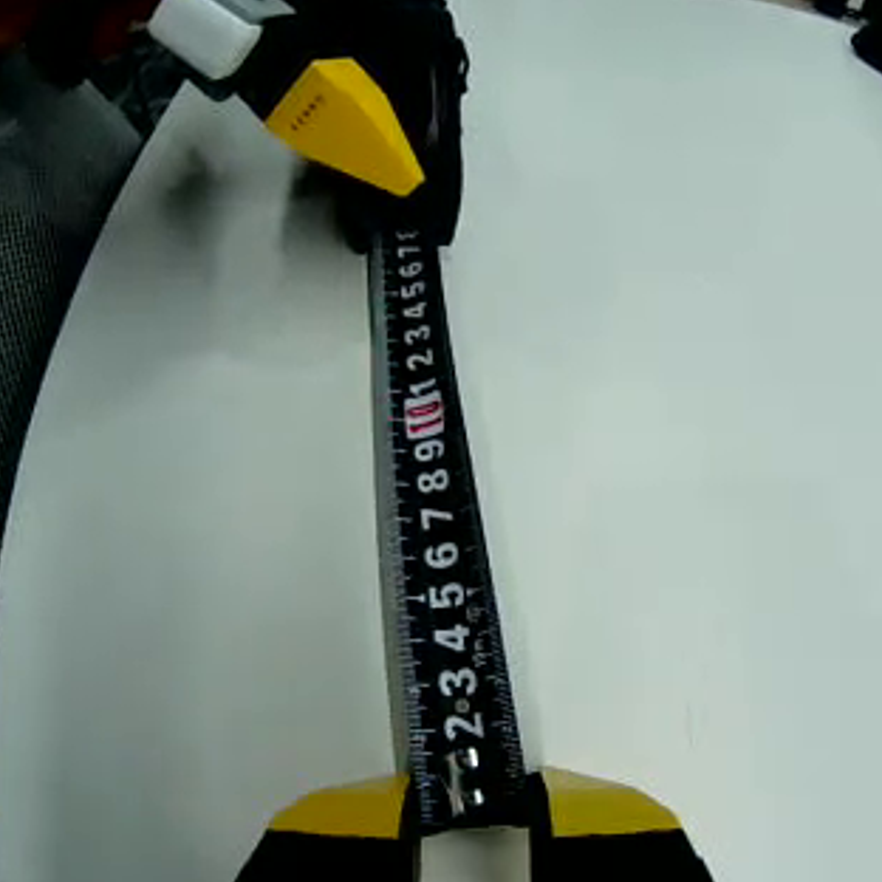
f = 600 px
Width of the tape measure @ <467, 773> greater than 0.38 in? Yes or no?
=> Yes.
